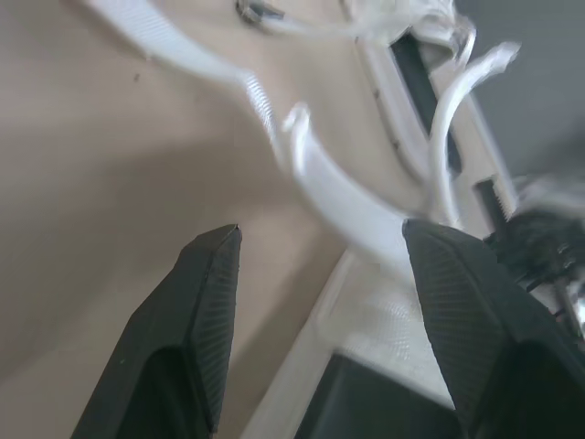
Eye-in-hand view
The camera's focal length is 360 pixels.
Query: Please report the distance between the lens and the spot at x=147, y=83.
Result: 13.9cm
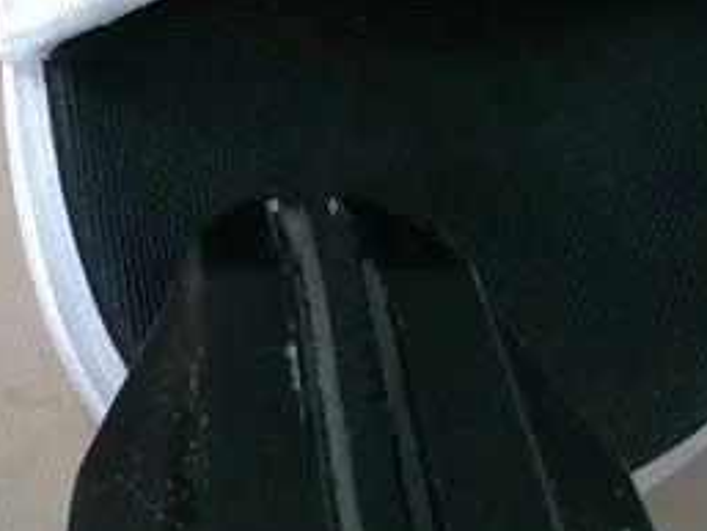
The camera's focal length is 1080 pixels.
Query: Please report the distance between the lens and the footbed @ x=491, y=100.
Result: 10.9cm
